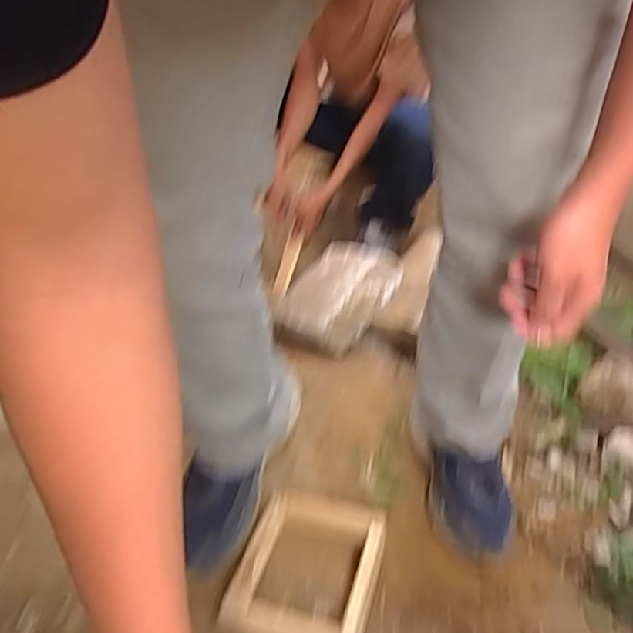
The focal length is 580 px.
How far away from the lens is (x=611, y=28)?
456 millimetres

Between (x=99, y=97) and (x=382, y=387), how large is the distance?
82.8 centimetres

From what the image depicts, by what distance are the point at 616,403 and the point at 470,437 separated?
28.7cm

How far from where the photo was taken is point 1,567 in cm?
88.2

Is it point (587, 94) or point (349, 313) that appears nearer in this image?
point (587, 94)

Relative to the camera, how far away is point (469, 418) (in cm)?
78.8

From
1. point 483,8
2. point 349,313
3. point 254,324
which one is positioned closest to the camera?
point 483,8

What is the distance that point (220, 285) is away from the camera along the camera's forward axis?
508 mm

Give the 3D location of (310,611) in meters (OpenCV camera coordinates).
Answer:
(-0.006, 0.341, 0.690)

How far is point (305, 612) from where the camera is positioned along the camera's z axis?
2.262 feet

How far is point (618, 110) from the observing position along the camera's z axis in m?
0.411

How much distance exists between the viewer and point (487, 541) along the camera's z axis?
0.775 metres

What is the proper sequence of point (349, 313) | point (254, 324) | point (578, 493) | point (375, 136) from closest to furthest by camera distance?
point (254, 324) < point (578, 493) < point (349, 313) < point (375, 136)

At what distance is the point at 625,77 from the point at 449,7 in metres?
0.160

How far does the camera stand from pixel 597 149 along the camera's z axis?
0.426m

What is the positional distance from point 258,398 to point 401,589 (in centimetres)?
29.4

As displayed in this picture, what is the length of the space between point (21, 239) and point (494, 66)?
1.340 feet

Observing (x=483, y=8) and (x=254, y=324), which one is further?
(x=254, y=324)

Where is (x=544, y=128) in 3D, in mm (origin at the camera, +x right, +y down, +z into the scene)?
(201, -165, 499)

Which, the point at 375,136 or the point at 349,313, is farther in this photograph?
the point at 375,136

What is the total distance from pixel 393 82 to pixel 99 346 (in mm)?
1109

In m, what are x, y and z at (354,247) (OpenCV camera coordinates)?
(0.079, -0.143, 1.203)

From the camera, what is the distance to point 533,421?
38.88 inches
